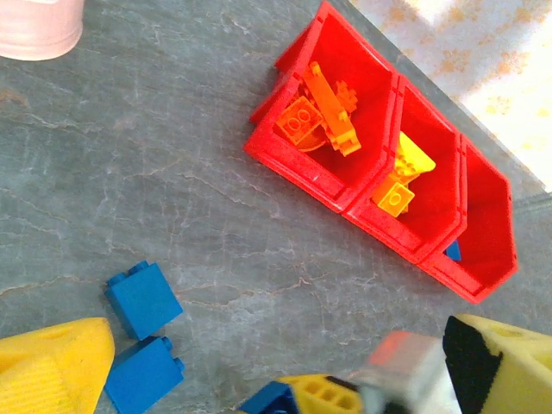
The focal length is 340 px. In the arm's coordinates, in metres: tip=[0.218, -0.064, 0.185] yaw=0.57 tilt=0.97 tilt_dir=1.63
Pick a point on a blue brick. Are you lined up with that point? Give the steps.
Blue brick: at (142, 299)
Spot straight below the gripper: (141, 333)
Error right in the image ≈ -0.001 m
Error up in the image ≈ 0.020 m
Image right, in the arm's axes = (cos(yaw), sin(yaw)) = (cos(0.57), sin(0.57)) = (0.842, 0.540)
Image up, in the arm's axes = (-sin(yaw), cos(yaw)) = (-0.540, 0.842)
Move = error right * image right + error up * image up = -0.001 * (0.842, 0.540) + 0.020 * (-0.540, 0.842) = (-0.012, 0.016) m
Target = tip + move = (0.218, -0.064) + (-0.012, 0.016) = (0.206, -0.048) m
Distance to move = sqrt((-0.012)^2 + 0.016^2) = 0.02000 m
Lined up (within 0.02 m)? 0.02000 >= 0.02, so no
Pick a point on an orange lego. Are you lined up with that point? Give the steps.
Orange lego: at (340, 131)
Spot straight below the gripper: (141, 333)
Error right in the image ≈ 0.151 m
Error up in the image ≈ 0.178 m
Image right, in the arm's axes = (cos(yaw), sin(yaw)) = (cos(0.57), sin(0.57)) = (0.842, 0.540)
Image up, in the arm's axes = (-sin(yaw), cos(yaw)) = (-0.540, 0.842)
Move = error right * image right + error up * image up = 0.151 * (0.842, 0.540) + 0.178 * (-0.540, 0.842) = (0.031, 0.231) m
Target = tip + move = (0.218, -0.064) + (0.031, 0.231) = (0.249, 0.167) m
Distance to move = sqrt(0.031^2 + 0.231^2) = 0.233 m
Lined up (within 0.02 m)? 0.233 >= 0.02, so no
